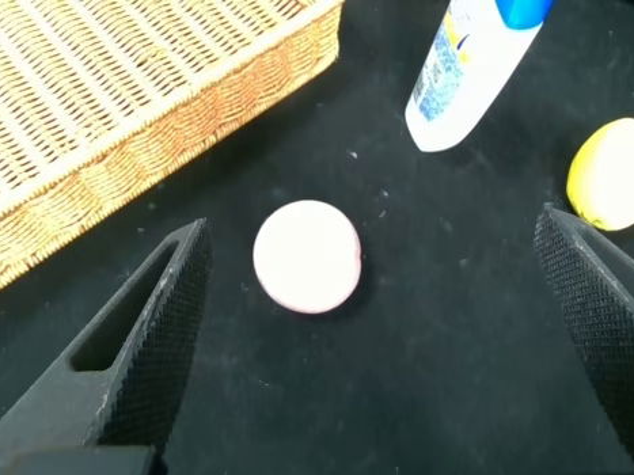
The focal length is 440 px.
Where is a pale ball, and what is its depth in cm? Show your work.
Pixel: (306, 257)
Opposite edges: (307, 200), (307, 314)
Size in pixels = 314 - 200 = 114 px
Actual size: about 6.8 cm
Depth = focal length * actual size / size in pixels = 440 * 6.8 / 114 = 26.2 cm
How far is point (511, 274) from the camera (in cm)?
30.7
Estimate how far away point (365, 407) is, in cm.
26.8
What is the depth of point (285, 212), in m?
0.264
